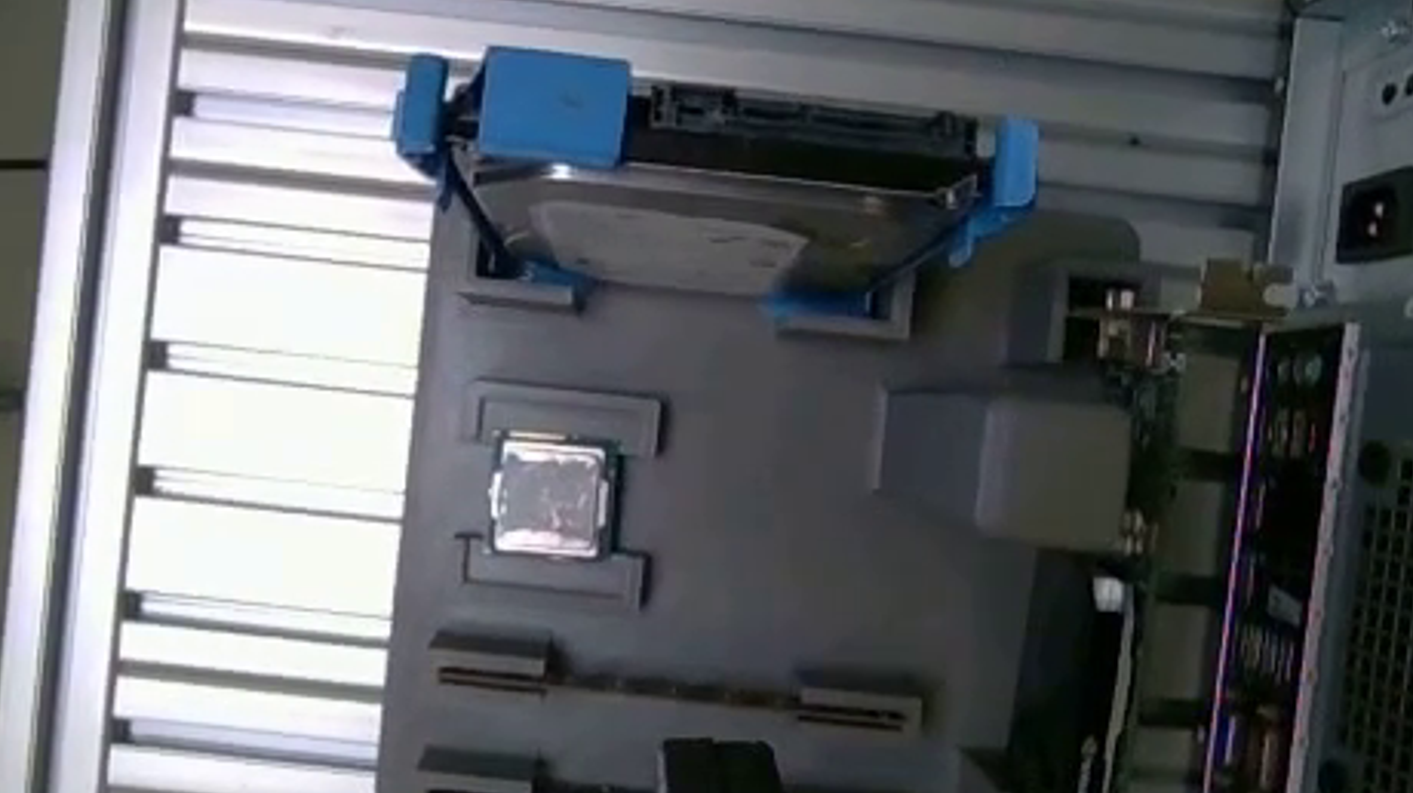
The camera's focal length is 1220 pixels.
The estimated width of the processor chip is 1.4 inches.
Looking through the camera, the processor chip is about 14.1 inches away.
